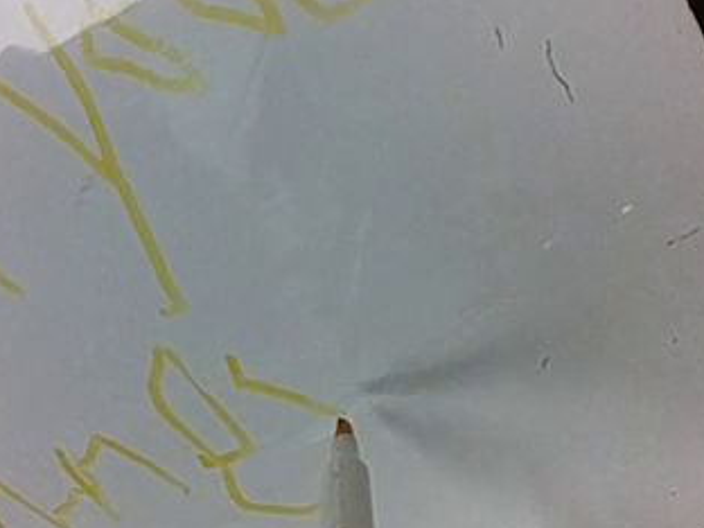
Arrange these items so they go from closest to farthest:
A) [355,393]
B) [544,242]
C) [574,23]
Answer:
[574,23], [544,242], [355,393]

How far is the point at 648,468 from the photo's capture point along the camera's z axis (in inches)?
6.15

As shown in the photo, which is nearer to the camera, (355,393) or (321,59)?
(321,59)

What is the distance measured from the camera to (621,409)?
0.15 metres

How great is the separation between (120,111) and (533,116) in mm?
67

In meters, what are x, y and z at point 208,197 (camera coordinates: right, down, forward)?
(-0.024, -0.011, 0.131)

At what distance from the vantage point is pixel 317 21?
114mm

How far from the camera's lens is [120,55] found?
0.12 m

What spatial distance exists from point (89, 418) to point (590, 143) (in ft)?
0.38

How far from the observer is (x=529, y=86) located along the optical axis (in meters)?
0.12

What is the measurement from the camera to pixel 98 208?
0.440 feet

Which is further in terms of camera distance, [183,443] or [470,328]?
[183,443]

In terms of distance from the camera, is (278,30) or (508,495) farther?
(508,495)

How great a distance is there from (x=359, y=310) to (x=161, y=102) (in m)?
0.05

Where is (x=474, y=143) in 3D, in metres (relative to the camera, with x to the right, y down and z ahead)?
(0.020, -0.019, 0.122)

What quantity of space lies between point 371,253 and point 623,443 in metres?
0.07

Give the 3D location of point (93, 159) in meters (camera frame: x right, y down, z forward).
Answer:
(-0.045, -0.018, 0.129)

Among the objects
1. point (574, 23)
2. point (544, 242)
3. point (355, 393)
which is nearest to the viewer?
point (574, 23)

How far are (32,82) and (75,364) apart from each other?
2.37 inches

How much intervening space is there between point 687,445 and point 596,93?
82 millimetres

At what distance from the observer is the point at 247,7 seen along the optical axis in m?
0.11

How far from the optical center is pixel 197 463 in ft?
0.54

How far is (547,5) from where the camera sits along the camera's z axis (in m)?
0.11
